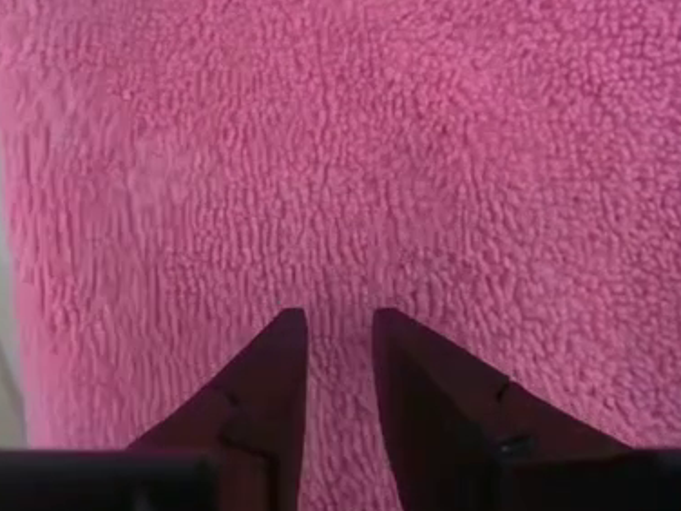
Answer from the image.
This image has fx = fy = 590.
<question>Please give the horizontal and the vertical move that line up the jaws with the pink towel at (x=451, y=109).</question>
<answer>Right 2.3 centimetres, up 3.7 centimetres</answer>
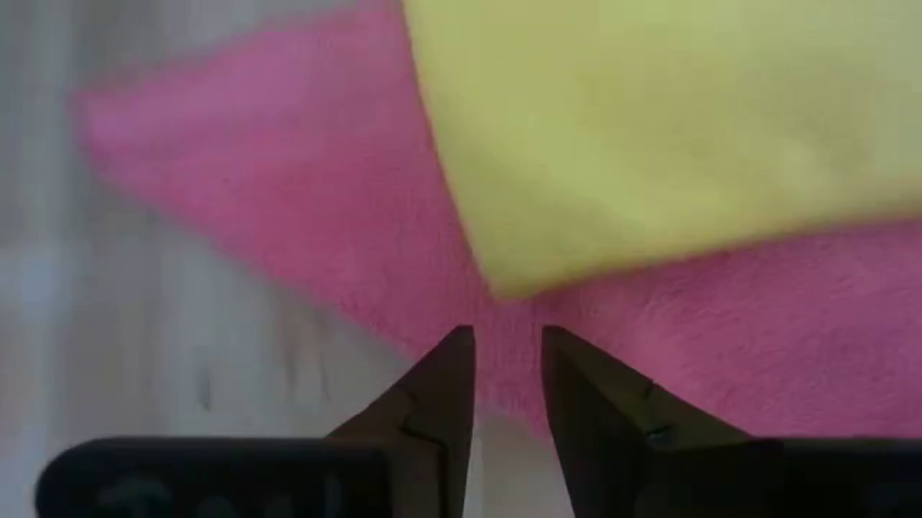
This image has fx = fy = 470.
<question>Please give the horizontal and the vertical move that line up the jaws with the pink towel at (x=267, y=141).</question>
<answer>Left 7.0 centimetres, up 4.0 centimetres</answer>
